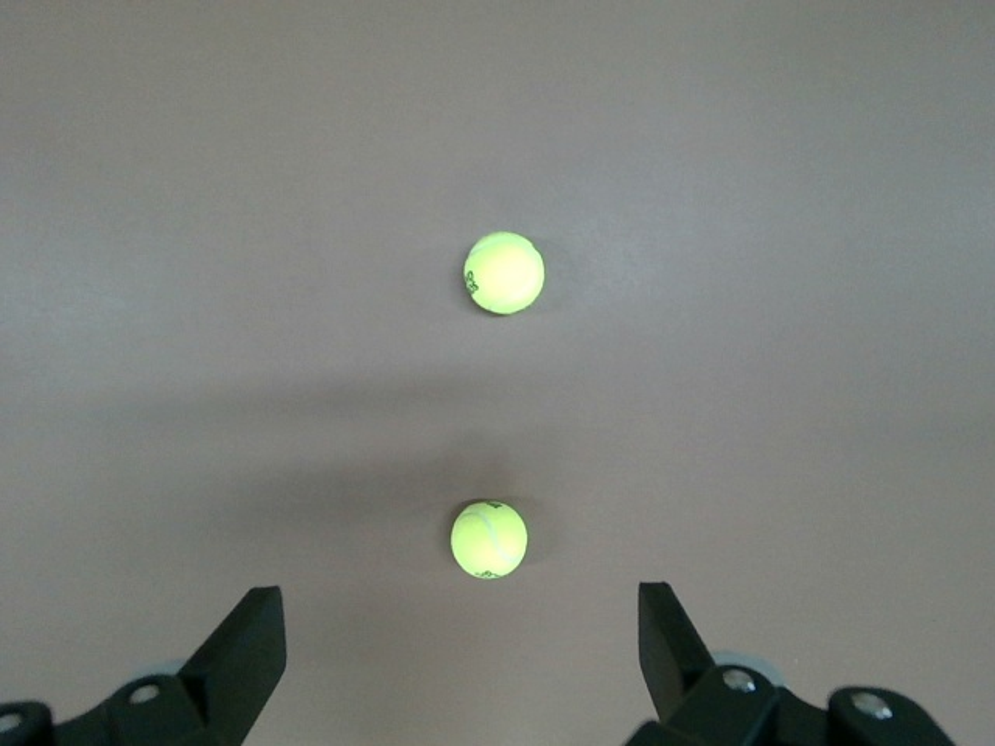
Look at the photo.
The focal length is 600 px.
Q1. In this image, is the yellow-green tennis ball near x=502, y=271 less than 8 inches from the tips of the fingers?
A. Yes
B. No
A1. B. No

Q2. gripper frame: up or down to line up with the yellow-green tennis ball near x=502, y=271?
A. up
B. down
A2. A. up

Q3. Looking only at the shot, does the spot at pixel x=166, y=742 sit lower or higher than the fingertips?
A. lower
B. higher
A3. A. lower

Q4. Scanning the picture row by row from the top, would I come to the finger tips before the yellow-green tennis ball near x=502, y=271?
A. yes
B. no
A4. B. no

